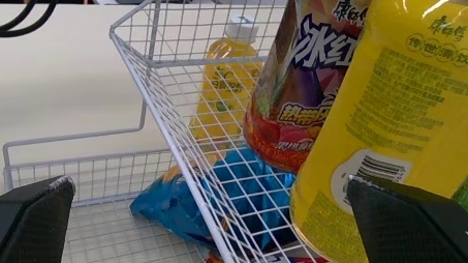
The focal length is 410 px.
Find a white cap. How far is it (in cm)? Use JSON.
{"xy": [243, 29], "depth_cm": 36.3}
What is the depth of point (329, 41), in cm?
17.9
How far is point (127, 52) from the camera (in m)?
0.271
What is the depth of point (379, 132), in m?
0.143
